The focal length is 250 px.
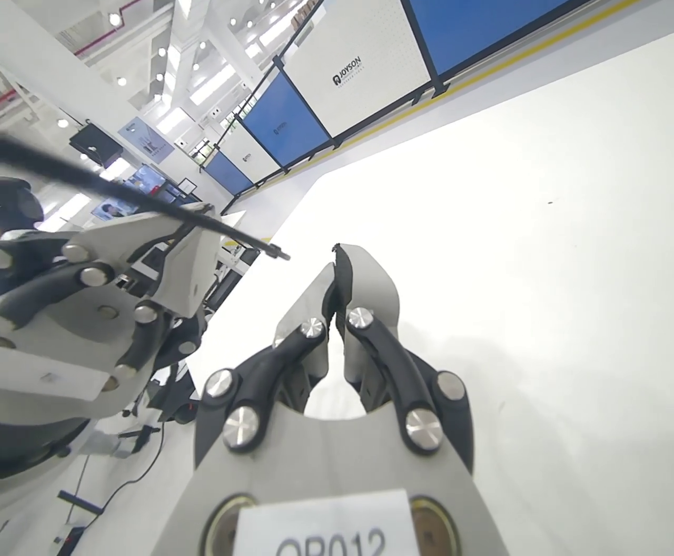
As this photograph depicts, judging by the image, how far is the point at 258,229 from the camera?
10.103ft

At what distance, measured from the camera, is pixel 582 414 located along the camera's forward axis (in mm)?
131

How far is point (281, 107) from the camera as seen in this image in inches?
113.06

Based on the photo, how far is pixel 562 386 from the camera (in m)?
0.142

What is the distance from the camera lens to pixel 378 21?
1878mm

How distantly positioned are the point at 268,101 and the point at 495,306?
3.526 meters

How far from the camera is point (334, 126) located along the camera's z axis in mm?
2798

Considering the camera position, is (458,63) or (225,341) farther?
(458,63)

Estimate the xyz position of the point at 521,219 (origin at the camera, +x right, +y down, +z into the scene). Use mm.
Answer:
(168, -43, 221)

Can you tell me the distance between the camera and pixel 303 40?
220.9cm

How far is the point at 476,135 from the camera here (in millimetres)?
342

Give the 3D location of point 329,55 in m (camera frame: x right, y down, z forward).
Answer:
(-0.106, -1.971, 2.213)

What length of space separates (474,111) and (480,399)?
6.330 feet

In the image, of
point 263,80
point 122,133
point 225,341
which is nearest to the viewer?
point 225,341

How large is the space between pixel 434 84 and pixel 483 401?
260.8 centimetres

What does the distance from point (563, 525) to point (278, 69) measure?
3371 mm

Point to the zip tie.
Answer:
[220,227]

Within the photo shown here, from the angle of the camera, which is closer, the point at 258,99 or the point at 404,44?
the point at 404,44
